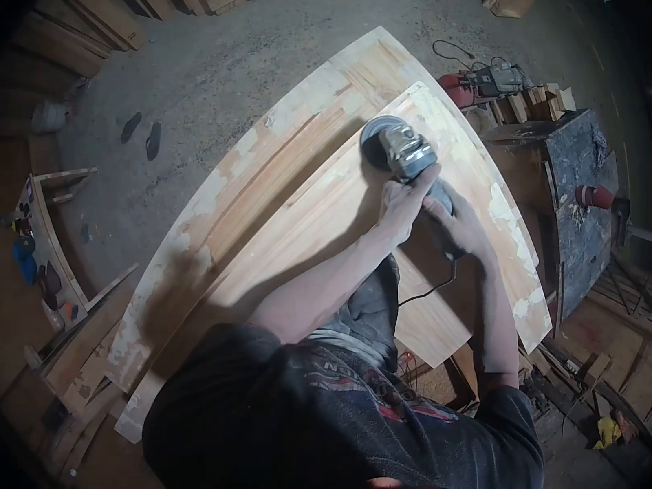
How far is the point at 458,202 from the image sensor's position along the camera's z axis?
36.8 centimetres

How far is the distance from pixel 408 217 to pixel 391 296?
0.374m

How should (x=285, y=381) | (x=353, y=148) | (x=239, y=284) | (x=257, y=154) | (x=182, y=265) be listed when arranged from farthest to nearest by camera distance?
(x=182, y=265) > (x=257, y=154) > (x=239, y=284) > (x=353, y=148) > (x=285, y=381)

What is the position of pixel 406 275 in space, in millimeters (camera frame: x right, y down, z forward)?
(291, 113, 866)

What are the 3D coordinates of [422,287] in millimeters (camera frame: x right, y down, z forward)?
(363, 164, 888)

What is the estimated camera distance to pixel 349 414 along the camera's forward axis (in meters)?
0.184

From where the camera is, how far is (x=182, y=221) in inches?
28.65

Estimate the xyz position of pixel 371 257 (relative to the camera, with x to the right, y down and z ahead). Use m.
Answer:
(0.070, 0.020, 0.380)

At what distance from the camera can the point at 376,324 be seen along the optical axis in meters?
0.624

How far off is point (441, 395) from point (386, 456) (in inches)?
79.11

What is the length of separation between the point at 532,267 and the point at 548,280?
1.351m

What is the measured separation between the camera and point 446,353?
0.966 meters

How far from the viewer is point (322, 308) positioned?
1.183ft

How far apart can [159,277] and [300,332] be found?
0.727 m

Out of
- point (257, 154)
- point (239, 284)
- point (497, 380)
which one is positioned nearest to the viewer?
point (497, 380)

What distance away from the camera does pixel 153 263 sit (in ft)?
2.524

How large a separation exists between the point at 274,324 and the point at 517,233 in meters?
0.609

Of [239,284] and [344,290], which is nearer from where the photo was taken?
[344,290]

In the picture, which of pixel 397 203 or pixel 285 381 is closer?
pixel 285 381

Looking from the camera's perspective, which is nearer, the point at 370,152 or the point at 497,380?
the point at 497,380

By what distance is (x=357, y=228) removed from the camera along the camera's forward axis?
0.484 metres

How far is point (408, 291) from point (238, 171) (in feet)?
2.347

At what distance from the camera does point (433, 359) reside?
99.1 cm
